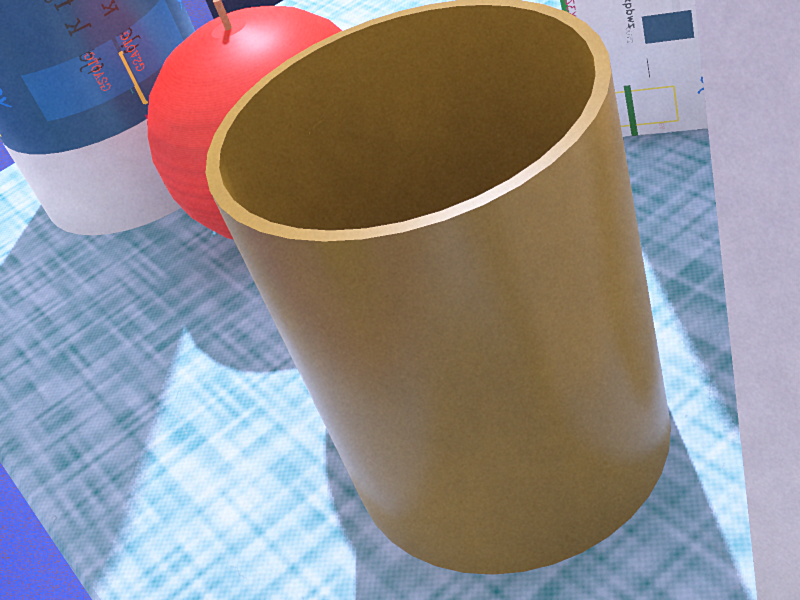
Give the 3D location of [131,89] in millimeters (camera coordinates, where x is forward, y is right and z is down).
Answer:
(385, -98, -77)

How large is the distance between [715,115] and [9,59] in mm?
299

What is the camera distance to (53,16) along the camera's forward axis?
0.360m

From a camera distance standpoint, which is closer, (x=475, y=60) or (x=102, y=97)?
(x=475, y=60)

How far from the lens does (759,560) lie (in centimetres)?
19.6

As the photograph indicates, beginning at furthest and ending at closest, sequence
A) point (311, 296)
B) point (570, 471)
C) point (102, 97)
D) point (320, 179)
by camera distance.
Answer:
point (102, 97) → point (320, 179) → point (570, 471) → point (311, 296)

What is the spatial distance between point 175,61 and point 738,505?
0.220 meters

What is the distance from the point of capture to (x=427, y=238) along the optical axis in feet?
0.610

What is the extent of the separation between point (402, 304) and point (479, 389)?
0.090ft

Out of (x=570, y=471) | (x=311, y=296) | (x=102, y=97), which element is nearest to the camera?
(x=311, y=296)

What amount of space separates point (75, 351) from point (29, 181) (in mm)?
90

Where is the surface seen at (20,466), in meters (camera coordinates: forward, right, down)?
(0.331, -0.119, 0.052)

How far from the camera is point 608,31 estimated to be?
34.1cm

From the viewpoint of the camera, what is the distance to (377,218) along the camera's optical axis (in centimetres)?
27.9

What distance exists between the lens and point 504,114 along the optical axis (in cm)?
25.9

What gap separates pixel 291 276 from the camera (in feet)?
0.663

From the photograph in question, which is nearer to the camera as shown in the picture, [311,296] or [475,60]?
[311,296]

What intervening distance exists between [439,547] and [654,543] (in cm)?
5.1

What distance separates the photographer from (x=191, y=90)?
33.2cm

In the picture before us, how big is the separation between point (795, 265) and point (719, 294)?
0.545 feet

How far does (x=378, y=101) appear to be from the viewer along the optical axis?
0.260 m

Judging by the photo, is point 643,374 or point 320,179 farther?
point 320,179

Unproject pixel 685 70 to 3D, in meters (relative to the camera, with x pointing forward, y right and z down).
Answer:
(0.344, 0.093, -0.075)
